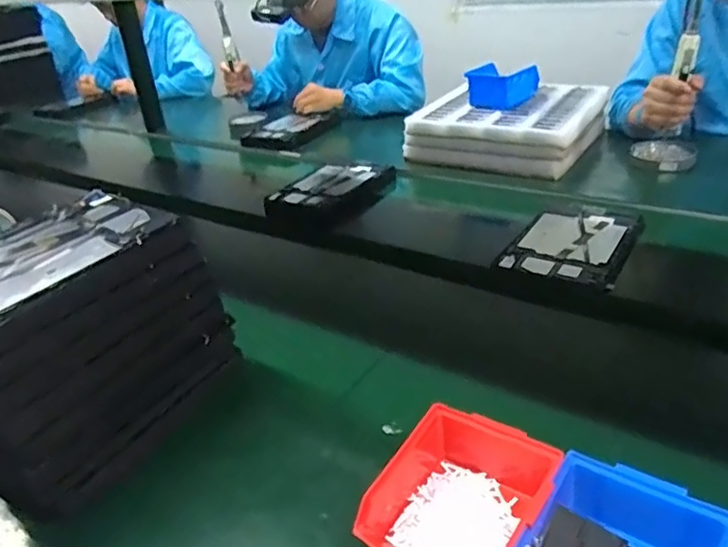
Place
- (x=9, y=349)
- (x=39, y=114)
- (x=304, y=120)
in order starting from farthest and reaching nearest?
(x=39, y=114) > (x=304, y=120) > (x=9, y=349)

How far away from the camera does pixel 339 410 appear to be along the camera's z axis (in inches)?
25.82

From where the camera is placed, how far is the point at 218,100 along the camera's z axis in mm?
2112

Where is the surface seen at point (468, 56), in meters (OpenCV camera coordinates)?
(0.416, -0.863, 2.341)

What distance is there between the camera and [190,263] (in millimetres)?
592

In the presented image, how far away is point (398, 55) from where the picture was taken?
1565 millimetres

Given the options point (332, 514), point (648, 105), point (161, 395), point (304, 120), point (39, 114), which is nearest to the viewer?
point (332, 514)

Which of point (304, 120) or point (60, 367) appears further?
point (304, 120)

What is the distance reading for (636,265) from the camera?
110.7 cm

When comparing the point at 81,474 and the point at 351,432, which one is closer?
the point at 81,474

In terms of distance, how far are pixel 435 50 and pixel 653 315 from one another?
1.848 metres

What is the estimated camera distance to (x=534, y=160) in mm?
1134

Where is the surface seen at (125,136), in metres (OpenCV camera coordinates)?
(-0.903, -0.517, 2.227)

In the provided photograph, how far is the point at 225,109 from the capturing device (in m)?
2.135

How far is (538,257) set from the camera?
855 millimetres

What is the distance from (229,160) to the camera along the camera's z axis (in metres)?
2.301

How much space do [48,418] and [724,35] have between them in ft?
4.380

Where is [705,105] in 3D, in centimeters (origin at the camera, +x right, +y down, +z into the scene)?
(73.6, -36.1, 126.8)

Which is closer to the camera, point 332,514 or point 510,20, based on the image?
point 332,514

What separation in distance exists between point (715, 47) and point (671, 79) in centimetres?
30.3

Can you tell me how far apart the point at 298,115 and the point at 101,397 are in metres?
1.142

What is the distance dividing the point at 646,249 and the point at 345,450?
0.772m

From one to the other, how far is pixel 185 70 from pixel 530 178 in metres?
1.363
